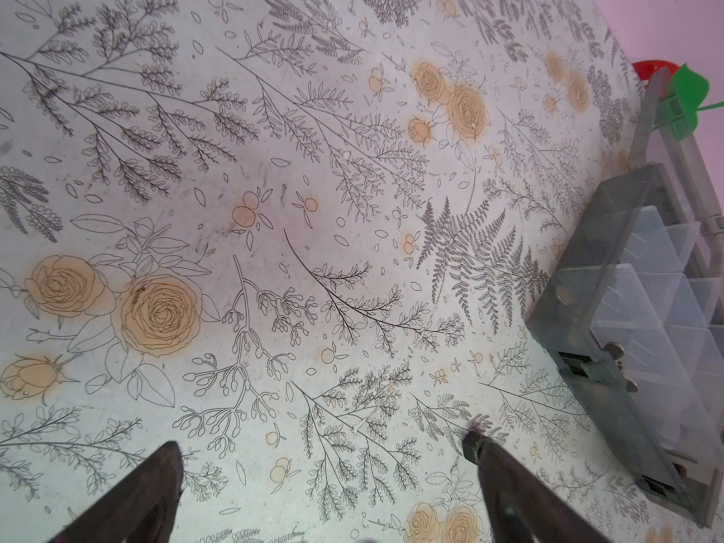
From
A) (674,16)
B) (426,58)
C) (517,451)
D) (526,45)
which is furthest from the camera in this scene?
(674,16)

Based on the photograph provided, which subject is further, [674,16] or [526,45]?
[674,16]

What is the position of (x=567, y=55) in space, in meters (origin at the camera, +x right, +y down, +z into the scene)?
(0.208, -0.206, 0.345)

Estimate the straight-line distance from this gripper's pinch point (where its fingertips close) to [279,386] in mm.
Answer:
93

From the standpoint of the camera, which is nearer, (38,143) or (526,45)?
(38,143)

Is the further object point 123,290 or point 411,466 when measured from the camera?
point 411,466

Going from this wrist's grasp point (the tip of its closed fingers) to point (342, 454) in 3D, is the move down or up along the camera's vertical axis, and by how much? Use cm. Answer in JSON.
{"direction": "down", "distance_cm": 5.6}

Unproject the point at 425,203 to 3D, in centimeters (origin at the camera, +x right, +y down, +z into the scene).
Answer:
(4.6, -4.7, 23.9)

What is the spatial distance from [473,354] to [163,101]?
264 millimetres

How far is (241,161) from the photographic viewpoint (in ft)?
0.565

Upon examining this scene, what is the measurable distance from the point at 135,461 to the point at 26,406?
0.052m

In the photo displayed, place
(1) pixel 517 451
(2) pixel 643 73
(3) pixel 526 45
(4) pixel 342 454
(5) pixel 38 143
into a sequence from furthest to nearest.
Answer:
(2) pixel 643 73
(3) pixel 526 45
(1) pixel 517 451
(4) pixel 342 454
(5) pixel 38 143

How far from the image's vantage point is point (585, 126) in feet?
1.167

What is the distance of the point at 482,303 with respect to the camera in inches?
10.39

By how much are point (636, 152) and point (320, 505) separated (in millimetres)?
420

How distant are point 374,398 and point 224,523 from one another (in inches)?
4.27

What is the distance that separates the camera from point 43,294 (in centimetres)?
12.4

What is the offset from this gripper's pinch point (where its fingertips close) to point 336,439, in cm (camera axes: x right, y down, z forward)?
(-0.7, 4.6, 10.0)

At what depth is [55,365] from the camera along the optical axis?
0.408 ft

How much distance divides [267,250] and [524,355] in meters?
0.244

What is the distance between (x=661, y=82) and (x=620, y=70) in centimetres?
5.4

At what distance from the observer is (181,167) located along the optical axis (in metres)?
0.156

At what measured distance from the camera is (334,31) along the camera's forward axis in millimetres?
208

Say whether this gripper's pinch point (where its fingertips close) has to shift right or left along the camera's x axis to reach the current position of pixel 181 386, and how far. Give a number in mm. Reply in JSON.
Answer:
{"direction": "left", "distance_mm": 85}

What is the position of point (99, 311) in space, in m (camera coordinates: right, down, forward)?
(-0.126, 0.018, 0.134)

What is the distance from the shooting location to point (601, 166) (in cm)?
36.7

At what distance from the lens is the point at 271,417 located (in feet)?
0.562
